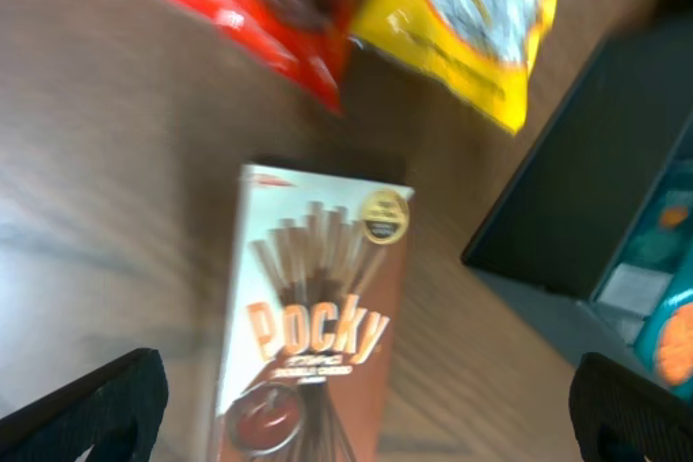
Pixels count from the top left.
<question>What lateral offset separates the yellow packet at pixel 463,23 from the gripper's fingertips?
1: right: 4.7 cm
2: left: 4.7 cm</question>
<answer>1</answer>
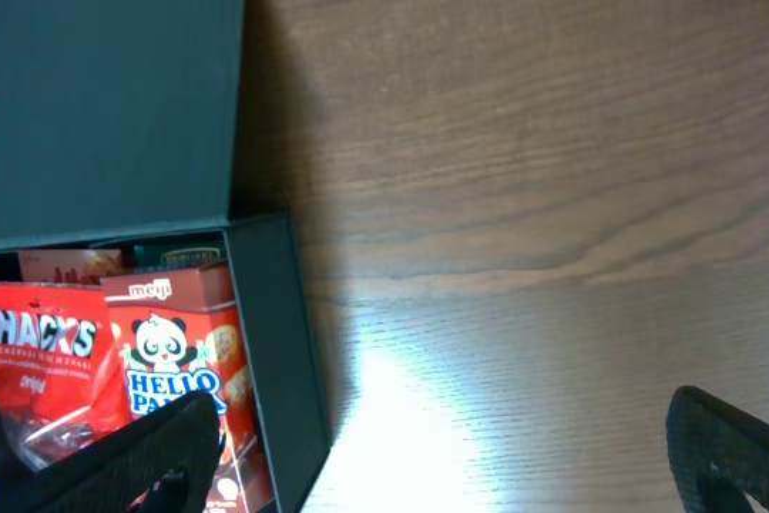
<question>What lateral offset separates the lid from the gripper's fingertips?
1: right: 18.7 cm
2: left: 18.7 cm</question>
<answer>2</answer>
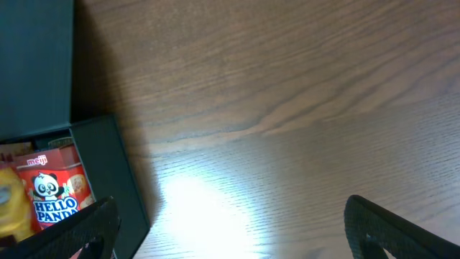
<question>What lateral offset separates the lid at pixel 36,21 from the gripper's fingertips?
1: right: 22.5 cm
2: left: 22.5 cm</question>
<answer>2</answer>
